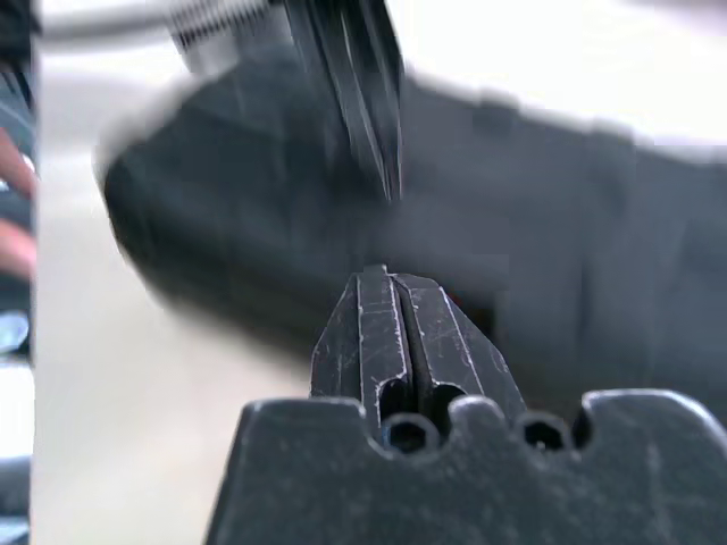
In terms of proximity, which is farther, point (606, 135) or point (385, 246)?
point (606, 135)

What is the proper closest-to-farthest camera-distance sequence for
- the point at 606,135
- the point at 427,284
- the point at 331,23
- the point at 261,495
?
the point at 261,495 < the point at 427,284 < the point at 331,23 < the point at 606,135

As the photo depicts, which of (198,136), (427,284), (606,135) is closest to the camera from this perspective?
(427,284)

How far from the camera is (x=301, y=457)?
0.046 m

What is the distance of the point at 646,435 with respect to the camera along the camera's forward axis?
4.8 cm

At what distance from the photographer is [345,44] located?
137 millimetres

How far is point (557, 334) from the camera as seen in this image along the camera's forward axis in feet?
0.421

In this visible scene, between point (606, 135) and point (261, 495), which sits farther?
point (606, 135)

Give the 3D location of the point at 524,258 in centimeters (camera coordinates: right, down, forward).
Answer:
(5.3, -0.4, 14.4)

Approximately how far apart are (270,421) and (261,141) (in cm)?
13.4

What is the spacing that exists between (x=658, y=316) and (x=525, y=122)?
104mm

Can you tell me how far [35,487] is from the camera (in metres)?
0.139

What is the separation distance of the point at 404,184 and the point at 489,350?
0.097m

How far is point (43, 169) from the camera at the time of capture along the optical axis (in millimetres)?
234

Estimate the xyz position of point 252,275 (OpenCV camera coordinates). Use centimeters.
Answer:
(-3.3, 0.2, 13.9)

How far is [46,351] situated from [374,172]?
0.460 ft

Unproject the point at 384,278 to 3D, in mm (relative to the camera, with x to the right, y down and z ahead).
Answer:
(5, 2, 88)

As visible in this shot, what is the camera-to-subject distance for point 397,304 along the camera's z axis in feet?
0.259

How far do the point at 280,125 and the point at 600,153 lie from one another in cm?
13.3

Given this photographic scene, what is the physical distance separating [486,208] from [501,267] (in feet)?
0.089

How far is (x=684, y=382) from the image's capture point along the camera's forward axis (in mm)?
122

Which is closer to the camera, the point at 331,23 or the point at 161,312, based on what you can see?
the point at 331,23

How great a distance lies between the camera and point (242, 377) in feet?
0.547
